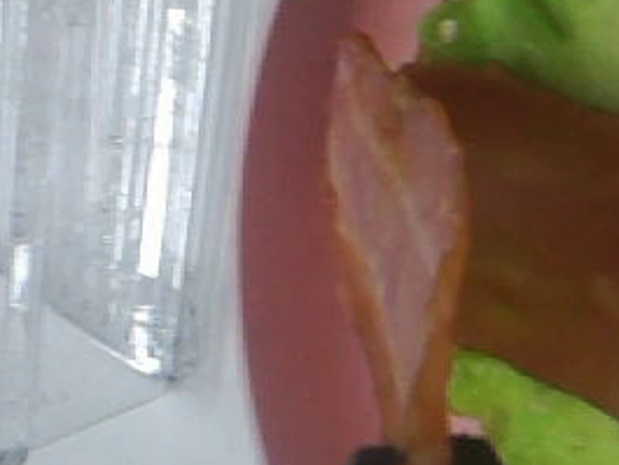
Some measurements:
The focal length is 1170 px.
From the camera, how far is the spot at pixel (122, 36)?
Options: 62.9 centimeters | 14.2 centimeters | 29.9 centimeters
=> 29.9 centimeters
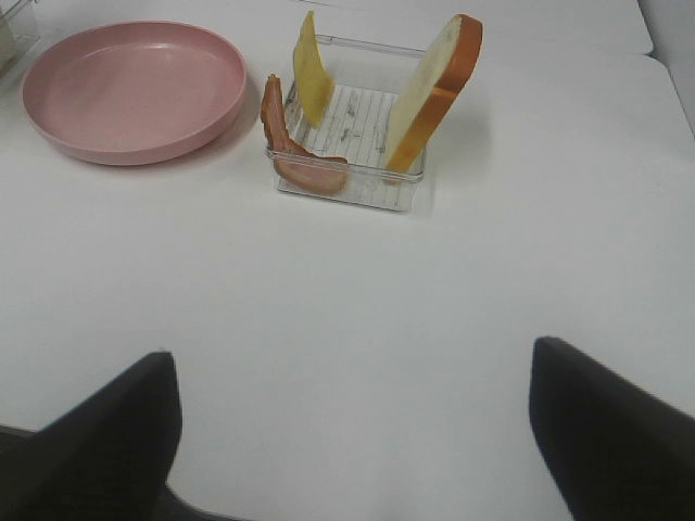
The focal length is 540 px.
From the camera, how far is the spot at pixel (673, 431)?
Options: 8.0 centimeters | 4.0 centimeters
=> 8.0 centimeters
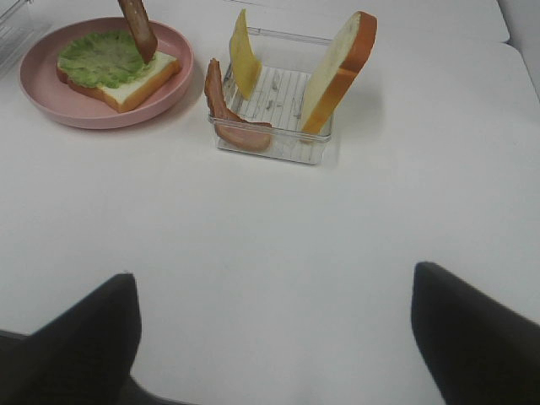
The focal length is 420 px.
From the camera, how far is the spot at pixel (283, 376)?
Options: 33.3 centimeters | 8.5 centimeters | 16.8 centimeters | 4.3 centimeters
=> 33.3 centimeters
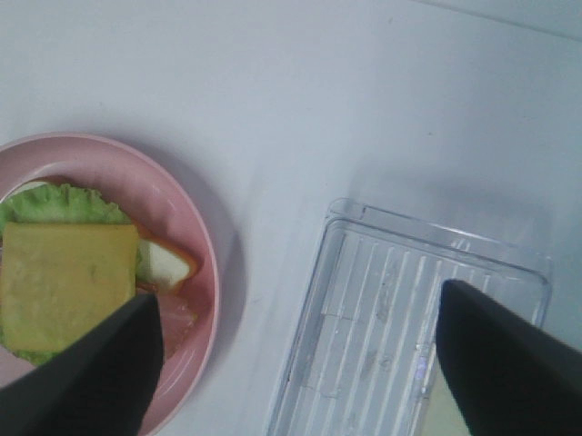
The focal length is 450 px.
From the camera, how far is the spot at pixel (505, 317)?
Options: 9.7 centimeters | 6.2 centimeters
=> 9.7 centimeters
